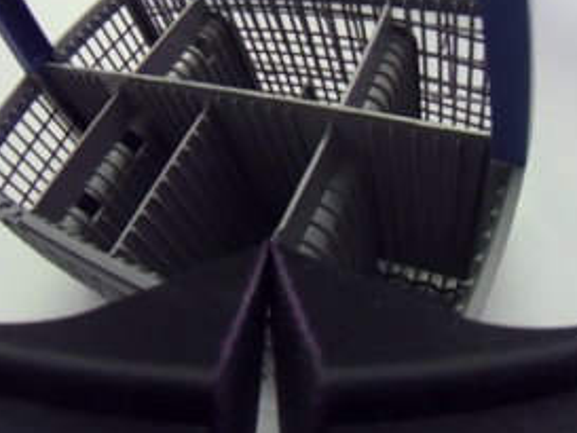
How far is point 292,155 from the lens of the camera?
17.5 cm

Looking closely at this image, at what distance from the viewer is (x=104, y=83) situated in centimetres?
19.5

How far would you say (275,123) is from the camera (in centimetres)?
16.6

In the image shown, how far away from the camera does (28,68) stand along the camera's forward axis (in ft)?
0.672

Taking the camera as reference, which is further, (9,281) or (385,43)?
(9,281)

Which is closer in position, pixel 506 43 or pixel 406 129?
pixel 506 43

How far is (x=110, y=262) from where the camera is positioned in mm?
142

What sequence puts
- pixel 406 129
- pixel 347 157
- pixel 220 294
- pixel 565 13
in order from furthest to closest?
1. pixel 565 13
2. pixel 347 157
3. pixel 406 129
4. pixel 220 294

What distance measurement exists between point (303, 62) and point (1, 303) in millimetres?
260

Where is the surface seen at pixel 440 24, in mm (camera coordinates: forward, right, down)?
(179, 64, -77)

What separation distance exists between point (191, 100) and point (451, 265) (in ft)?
0.399

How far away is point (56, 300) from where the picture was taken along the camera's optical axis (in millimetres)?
282

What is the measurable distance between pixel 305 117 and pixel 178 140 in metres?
0.069

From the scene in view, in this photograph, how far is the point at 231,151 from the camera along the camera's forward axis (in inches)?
7.38

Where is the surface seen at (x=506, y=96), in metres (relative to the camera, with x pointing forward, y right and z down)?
(0.102, 0.052, -0.027)

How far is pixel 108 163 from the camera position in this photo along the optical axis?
193mm

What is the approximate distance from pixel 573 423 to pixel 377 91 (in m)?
0.152

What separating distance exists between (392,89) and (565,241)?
0.427 feet

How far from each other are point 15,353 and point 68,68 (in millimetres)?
197

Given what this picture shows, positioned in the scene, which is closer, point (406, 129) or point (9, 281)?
point (406, 129)

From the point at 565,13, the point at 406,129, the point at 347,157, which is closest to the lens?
the point at 406,129

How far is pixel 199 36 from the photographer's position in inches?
8.65

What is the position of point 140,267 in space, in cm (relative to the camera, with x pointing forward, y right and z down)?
(16.1, -5.1, 1.9)
